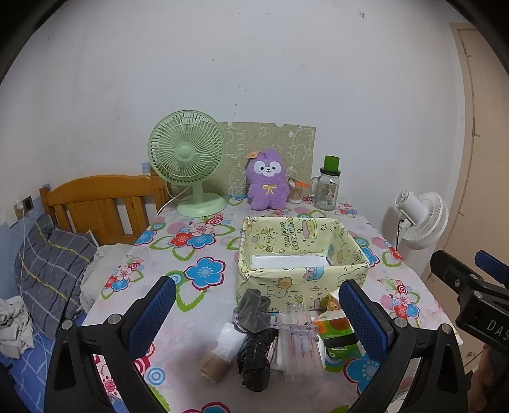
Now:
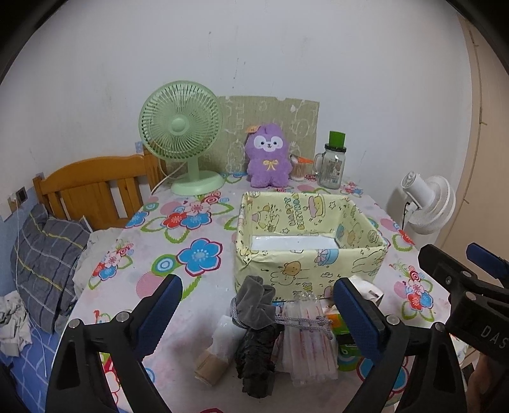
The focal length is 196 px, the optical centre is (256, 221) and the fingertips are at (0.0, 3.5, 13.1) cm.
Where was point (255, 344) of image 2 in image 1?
[253, 344]
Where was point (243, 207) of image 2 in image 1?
[244, 230]
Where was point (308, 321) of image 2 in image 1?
[298, 326]
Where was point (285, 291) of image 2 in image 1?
[279, 303]
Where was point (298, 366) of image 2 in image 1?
[289, 364]
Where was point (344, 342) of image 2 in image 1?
[330, 346]
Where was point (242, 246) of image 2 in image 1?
[243, 264]
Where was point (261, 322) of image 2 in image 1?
[258, 327]
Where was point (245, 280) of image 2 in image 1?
[245, 293]
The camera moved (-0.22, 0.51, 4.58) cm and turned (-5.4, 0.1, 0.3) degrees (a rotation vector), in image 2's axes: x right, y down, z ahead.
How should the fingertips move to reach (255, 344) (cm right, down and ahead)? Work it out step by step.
Match in image 1: (253, 344)
Lens distortion: too large to triangulate
Estimated depth ~ 16.6 cm
Right of the camera ~ -0.1 cm
Down from the camera ~ 12.0 cm
From the fingertips = (right, down, depth) - fingertips = (-0.1, 12.0, 16.6) - (0.0, 3.5, 13.1) = (-0.1, 8.5, 3.5) cm
Between the fingers? no
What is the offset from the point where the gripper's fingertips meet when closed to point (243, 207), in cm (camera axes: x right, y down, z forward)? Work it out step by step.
Match in image 1: (244, 230)
Lens distortion: small
With the camera's turn undone = (244, 230) rotated by (5.4, -0.1, -0.3) degrees = (244, 212)
Disparity in y = 212 - 207 = 5 px, too small to triangulate
Estimated depth ~ 28.8 cm
Right of the camera = (x - centre x) * depth / focal length = (243 - 256) * 28.8 / 196 = -1.9 cm
Down from the camera = (y - centre y) * depth / focal length = (207 - 221) * 28.8 / 196 = -2.1 cm
From the fingertips = (right, down, depth) - fingertips = (-1.9, -2.1, 28.8) - (0.0, 3.5, 13.1) = (-1.9, -5.6, 15.7) cm
Between the fingers? no
